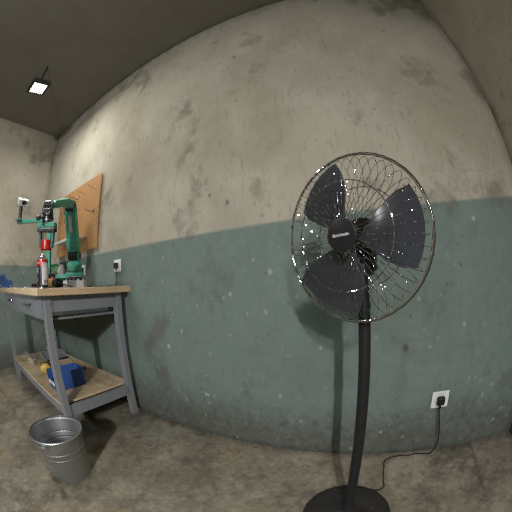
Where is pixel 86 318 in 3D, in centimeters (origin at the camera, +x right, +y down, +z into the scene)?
(-142.7, 52.6, 172.2)

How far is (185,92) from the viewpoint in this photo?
1412 millimetres

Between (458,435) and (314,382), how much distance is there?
2.673ft

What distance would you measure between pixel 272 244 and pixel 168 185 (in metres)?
0.754

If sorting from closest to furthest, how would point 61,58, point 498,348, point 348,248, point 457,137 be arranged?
point 348,248
point 498,348
point 457,137
point 61,58

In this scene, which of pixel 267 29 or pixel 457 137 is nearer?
pixel 457 137

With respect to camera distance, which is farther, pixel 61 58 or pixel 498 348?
pixel 61 58

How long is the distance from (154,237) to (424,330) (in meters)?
1.475

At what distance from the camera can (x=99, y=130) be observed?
1.855 metres

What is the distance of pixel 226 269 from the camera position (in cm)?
119.5

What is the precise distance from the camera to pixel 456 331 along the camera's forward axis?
0.763 meters

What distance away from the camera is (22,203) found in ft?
3.996

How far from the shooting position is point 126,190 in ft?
5.114

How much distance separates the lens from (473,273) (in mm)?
749

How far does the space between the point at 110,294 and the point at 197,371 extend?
0.724m

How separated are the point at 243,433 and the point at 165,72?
2.557 m

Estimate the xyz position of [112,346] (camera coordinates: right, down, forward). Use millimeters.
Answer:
(-1063, 671, 1557)

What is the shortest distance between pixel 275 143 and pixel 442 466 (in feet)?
5.616

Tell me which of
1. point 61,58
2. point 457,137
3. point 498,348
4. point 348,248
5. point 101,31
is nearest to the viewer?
point 348,248

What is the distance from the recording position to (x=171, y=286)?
1.331m

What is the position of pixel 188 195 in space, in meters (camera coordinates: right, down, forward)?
(-0.373, -0.334, 1.318)

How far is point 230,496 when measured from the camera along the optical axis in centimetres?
67.8

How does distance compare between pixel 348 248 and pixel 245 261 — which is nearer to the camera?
pixel 348 248
